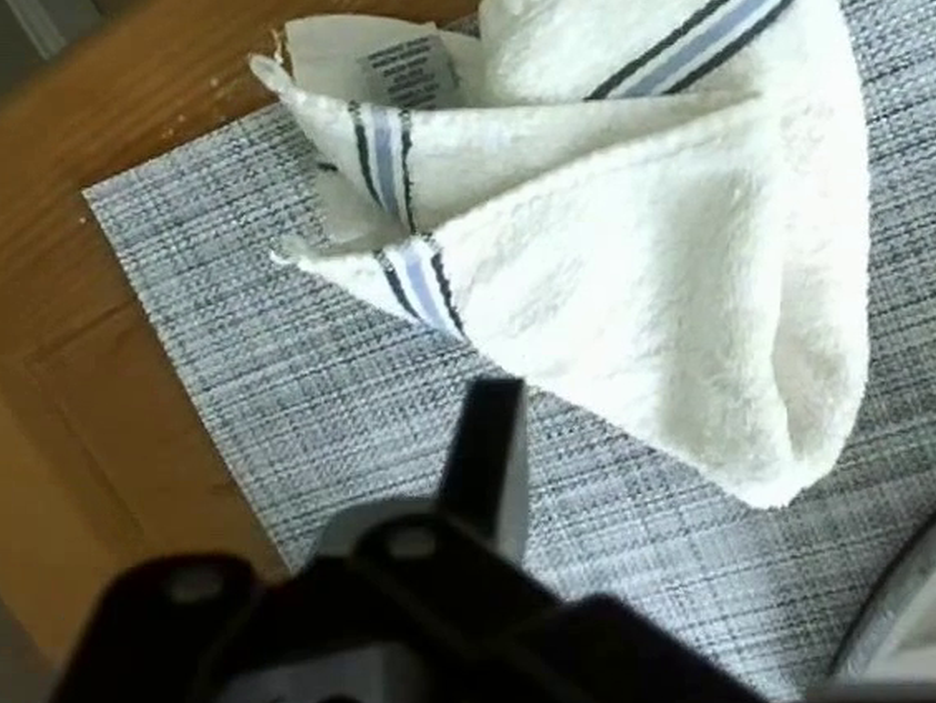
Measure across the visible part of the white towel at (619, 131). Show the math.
Real size ≈ 15.6 cm
Endpoints: (318, 153), (862, 115)
Size in the image = √((862 - 318)² + (153 - 115)²) = 545 px
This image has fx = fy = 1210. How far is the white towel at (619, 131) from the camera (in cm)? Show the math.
Depth = focal length × real size / size in the image = 1210 × 15.6 / 545 = 34.6 cm
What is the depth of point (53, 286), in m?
0.452
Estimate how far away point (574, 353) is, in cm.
35.7
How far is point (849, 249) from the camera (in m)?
0.342
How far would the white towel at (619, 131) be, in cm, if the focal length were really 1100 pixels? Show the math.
Depth = focal length × real size / size in the image = 1100 × 15.6 / 545 = 31.5 cm
